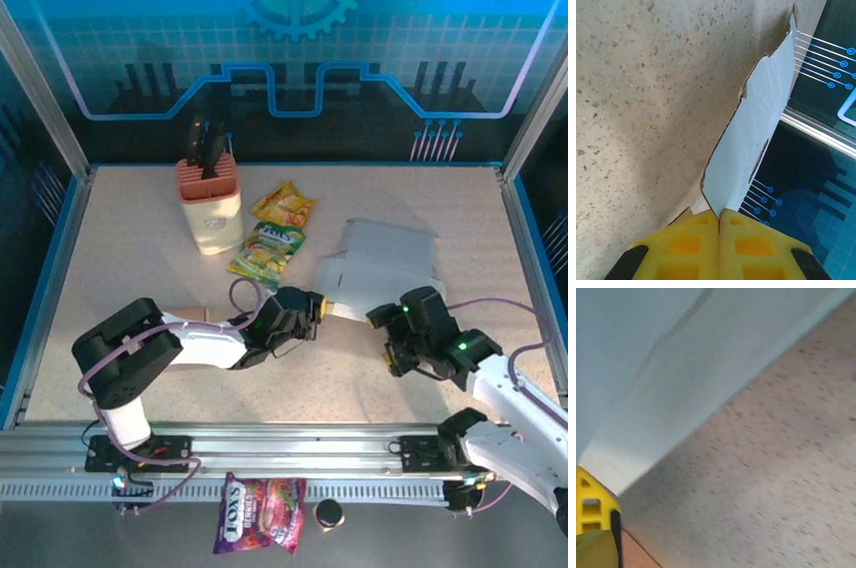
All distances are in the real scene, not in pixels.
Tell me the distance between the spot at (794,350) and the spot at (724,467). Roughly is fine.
approximately 11 cm

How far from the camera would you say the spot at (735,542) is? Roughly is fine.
approximately 27 cm

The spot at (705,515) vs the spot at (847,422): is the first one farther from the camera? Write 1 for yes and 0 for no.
1

